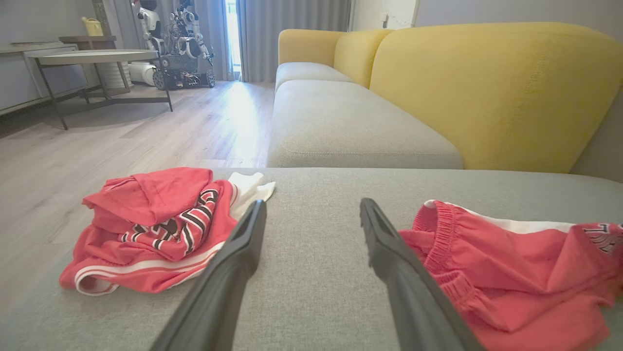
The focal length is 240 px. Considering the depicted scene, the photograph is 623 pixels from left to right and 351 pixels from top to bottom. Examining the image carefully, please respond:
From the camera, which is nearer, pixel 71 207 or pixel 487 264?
pixel 487 264

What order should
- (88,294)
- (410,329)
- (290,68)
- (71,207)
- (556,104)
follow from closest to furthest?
(410,329) → (88,294) → (556,104) → (71,207) → (290,68)

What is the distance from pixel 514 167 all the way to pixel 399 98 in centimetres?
64.4

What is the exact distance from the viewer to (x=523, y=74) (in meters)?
0.558

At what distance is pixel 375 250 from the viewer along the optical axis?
0.084 metres

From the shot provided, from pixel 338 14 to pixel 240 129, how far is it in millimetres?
2633

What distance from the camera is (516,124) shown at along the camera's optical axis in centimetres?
59.5

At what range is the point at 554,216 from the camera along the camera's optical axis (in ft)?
1.123

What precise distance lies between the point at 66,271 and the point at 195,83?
3222 mm

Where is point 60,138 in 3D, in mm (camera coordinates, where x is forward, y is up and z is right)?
(1429, 301, -1600)

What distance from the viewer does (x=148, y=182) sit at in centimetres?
28.6

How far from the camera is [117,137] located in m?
1.483

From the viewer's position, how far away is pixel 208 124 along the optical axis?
1786mm

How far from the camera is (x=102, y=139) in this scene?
1.443 meters

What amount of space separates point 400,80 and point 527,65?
0.651 m

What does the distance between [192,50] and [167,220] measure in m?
3.380

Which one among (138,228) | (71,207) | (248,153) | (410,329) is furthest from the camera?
(248,153)

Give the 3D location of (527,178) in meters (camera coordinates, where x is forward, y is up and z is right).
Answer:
(0.472, 0.016, 0.444)

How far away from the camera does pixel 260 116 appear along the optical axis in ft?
6.781

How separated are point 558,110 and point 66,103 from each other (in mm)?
3260

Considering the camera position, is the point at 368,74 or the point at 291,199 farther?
the point at 368,74

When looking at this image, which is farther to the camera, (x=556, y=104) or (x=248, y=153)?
(x=248, y=153)

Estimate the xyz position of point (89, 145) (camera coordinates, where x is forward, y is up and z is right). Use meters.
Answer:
(1.361, 0.241, -1.322)
